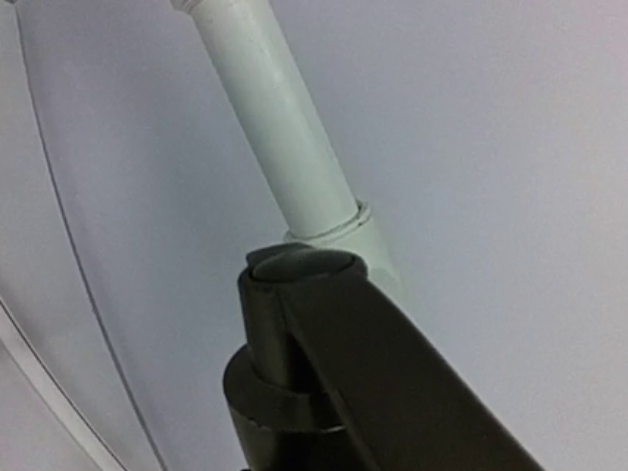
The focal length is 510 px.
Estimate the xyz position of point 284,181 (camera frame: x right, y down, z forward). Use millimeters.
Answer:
(-10, -19, 178)

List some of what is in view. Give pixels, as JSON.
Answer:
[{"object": "long lever", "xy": [459, 454]}, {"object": "water faucet", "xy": [278, 108]}]

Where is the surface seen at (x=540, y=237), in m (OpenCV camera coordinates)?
(0.262, 0.003, 0.547)

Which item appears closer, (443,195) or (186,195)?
(443,195)

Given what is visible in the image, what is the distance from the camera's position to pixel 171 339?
0.621 meters

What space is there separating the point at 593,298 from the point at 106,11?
73.1 centimetres

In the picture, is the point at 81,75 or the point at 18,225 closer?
the point at 18,225

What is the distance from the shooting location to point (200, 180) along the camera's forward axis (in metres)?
0.600

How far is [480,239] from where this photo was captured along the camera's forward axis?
55.7cm

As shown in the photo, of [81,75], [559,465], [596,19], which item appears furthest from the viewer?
[81,75]

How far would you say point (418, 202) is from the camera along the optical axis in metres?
0.564

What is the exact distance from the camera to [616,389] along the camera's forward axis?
54.1cm

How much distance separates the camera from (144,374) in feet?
2.070

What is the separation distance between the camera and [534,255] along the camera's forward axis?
1.800ft

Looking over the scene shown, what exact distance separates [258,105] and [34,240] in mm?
495

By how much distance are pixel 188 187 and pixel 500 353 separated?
0.425 m

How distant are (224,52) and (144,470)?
22.95 inches

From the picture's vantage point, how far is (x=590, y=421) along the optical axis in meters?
0.549
